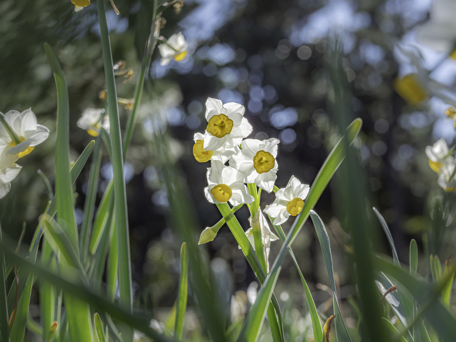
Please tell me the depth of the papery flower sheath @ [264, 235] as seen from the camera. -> ~10.6 in
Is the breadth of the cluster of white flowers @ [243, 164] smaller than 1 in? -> No
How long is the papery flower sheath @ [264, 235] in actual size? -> ~1.8 in
